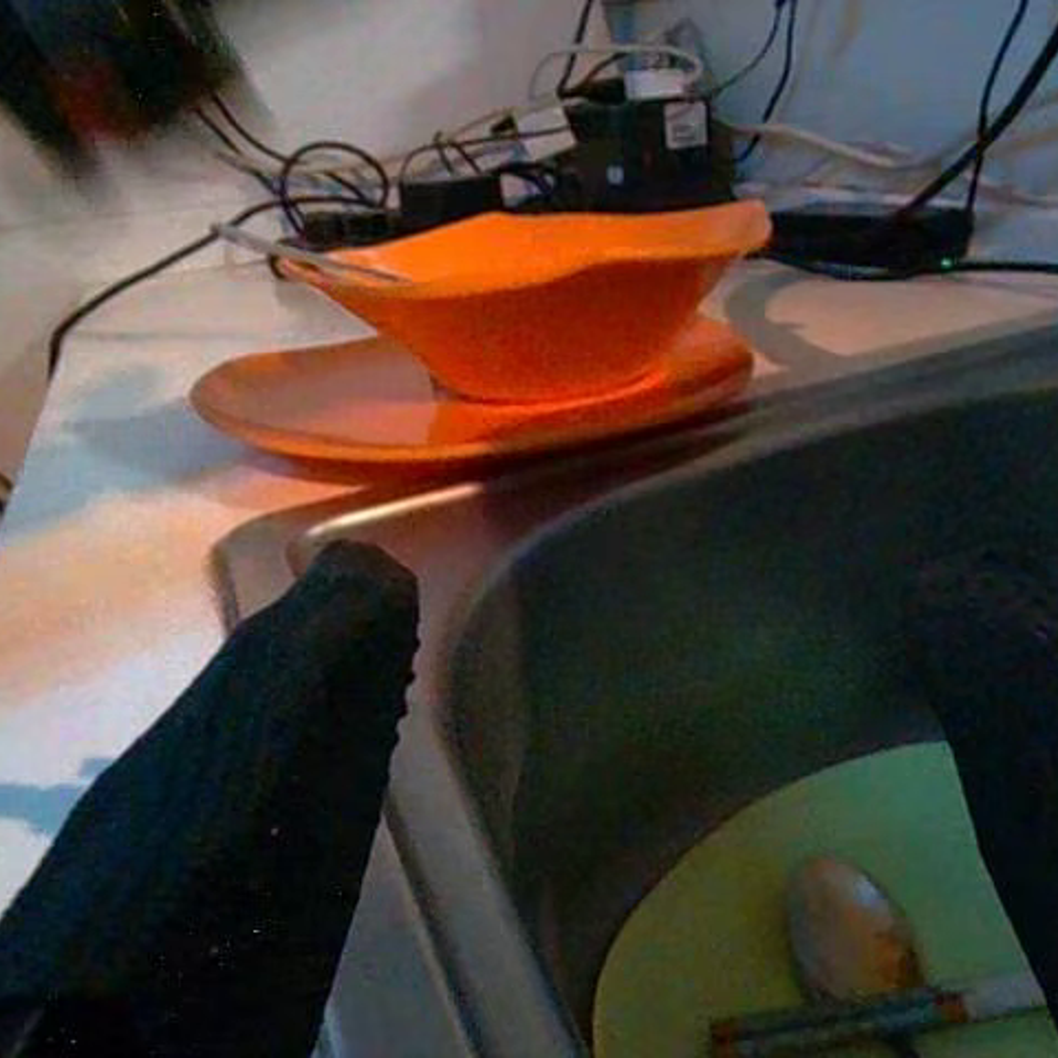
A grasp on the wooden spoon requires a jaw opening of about 4 cm.
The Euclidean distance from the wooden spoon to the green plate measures 4 cm.
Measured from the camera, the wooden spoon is 30 cm away.
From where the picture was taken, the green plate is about 32 cm away.
